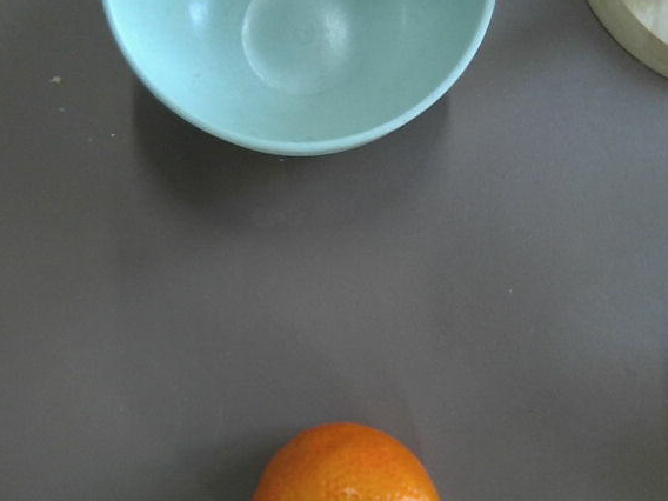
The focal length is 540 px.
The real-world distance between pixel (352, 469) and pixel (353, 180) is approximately 4.6in.
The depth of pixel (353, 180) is 9.2in.
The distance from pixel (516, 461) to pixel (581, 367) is 1.9in.
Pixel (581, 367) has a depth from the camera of 9.0in.
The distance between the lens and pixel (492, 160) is 9.3in.
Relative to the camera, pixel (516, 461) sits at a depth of 8.8in.
